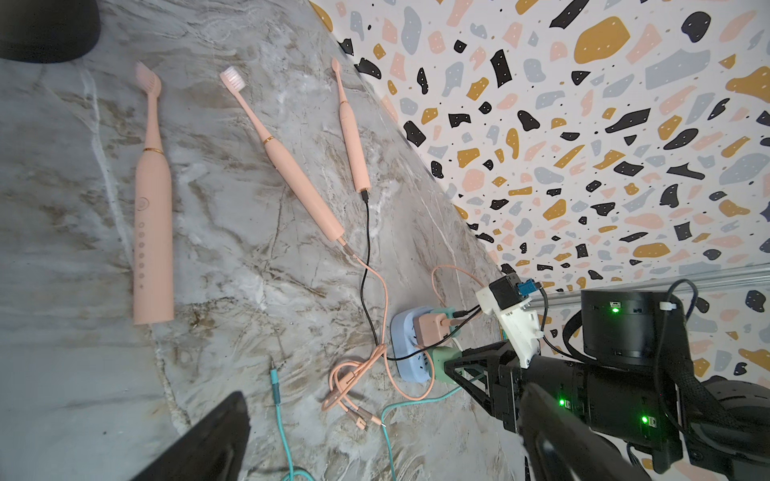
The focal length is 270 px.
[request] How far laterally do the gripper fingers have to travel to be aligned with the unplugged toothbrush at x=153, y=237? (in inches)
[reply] left 7.0
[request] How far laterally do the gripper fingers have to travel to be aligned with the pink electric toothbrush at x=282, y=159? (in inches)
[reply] left 4.6
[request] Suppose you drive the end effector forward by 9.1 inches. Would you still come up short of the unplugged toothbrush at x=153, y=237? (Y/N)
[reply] N
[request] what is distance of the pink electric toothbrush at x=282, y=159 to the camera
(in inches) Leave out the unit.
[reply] 12.6
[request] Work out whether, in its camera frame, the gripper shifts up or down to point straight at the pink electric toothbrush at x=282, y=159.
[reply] up
